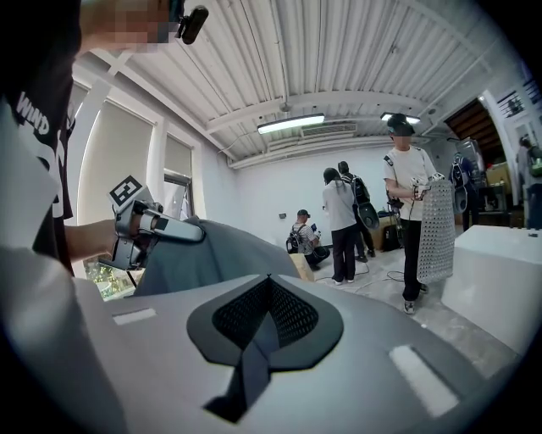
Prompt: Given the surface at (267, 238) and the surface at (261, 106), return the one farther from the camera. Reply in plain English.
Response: The more distant is the surface at (267, 238).

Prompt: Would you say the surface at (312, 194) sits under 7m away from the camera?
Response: yes

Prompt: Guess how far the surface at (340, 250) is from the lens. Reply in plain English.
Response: Around 1.46m.

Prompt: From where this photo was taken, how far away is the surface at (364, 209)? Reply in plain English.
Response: Close to 1.69m.

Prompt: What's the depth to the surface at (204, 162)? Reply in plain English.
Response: Its depth is about 2.01m.

